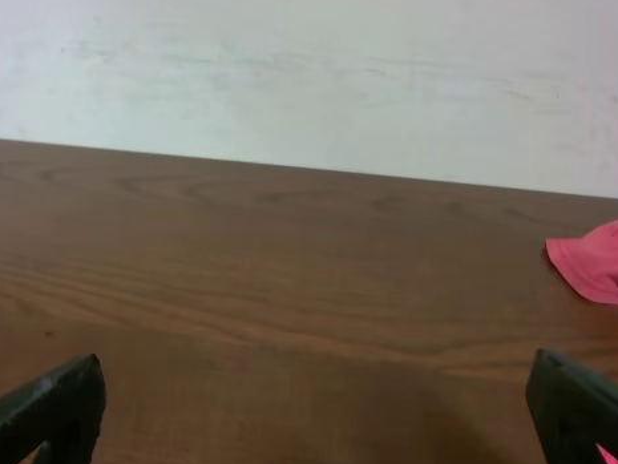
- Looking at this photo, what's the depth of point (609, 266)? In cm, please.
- 39.0 cm.
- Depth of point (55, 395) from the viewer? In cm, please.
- 7.8 cm.
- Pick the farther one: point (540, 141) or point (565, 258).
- Point (540, 141).
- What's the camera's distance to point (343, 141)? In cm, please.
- 58.0 cm.
